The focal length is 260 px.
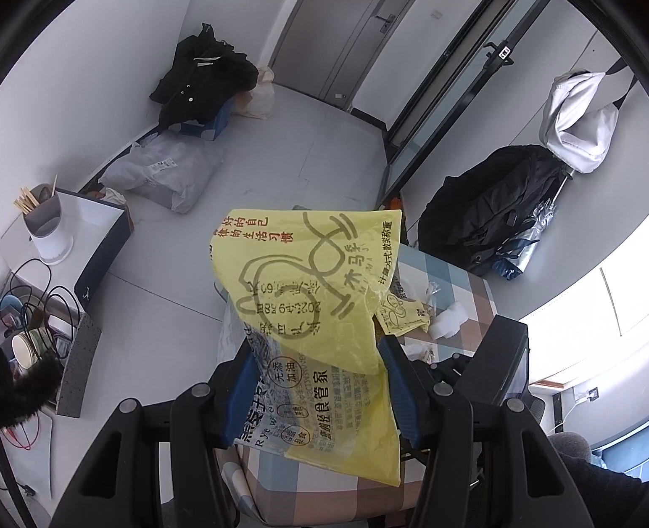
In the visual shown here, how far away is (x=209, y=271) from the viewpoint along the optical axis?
2.324 feet

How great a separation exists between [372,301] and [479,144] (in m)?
0.991

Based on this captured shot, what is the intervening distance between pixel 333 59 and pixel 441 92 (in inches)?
43.18

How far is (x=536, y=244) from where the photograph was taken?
448 mm

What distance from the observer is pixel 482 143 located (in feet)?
2.466

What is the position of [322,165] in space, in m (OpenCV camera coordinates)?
(-0.009, -0.526, 1.312)

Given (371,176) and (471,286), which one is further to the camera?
(371,176)

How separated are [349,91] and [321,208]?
1618 mm

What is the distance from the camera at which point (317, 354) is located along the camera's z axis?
92 millimetres

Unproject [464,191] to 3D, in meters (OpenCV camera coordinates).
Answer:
(0.379, -0.200, 0.612)

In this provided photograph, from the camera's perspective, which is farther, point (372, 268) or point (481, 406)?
point (372, 268)

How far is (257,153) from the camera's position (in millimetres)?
1140

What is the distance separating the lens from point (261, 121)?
53.20 inches

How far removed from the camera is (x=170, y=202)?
720mm

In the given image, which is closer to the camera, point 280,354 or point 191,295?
point 280,354

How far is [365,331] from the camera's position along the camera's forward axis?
0.094 meters

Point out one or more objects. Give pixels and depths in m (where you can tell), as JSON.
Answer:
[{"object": "window", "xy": [581, 296]}, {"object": "dark coat", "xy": [203, 83], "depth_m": 0.691}, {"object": "pale grey floor", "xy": [304, 150], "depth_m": 1.331}]

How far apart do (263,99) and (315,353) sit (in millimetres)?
1524
